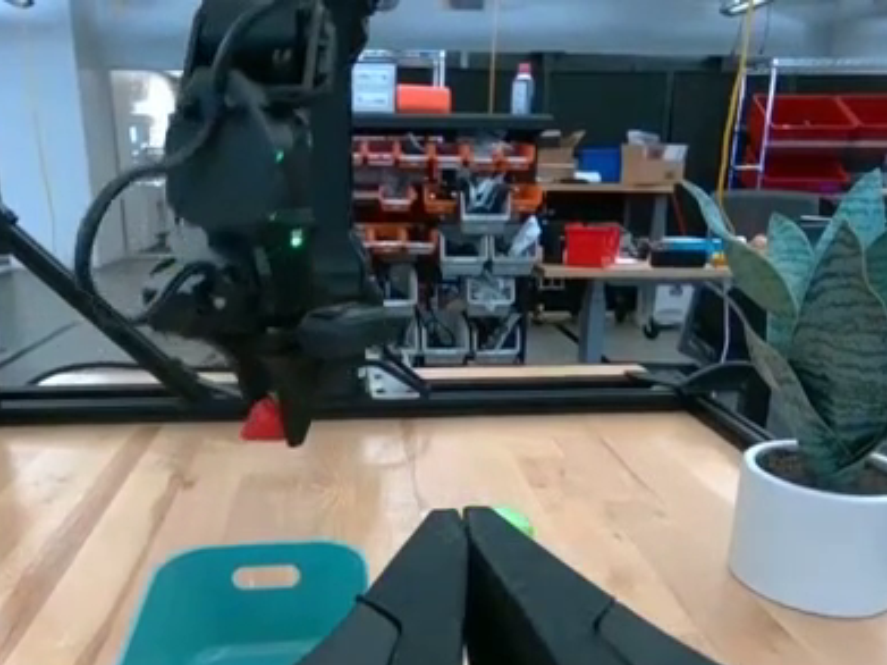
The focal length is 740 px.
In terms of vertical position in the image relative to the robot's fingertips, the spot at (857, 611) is further down.
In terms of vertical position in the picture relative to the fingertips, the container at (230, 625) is further down.
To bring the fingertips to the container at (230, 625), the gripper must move 0.09 m left, 0.18 m down and 0.22 m forward.
